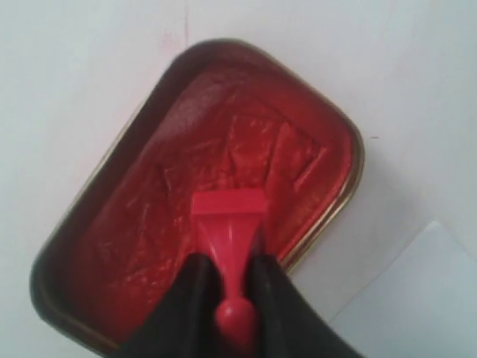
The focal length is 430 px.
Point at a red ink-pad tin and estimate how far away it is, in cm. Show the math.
Position in the image: (227, 121)
Edges: (99, 351), (298, 78)
Size in the image = √((298 - 99)² + (351 - 78)²) = 338 px
Physical size ≈ 13.7 cm
Distance = focal length · physical size / size in the image = 430 · 13.7 / 338 = 17.4 cm
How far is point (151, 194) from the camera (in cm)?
17.0
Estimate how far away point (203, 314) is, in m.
0.094
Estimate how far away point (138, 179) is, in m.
0.169
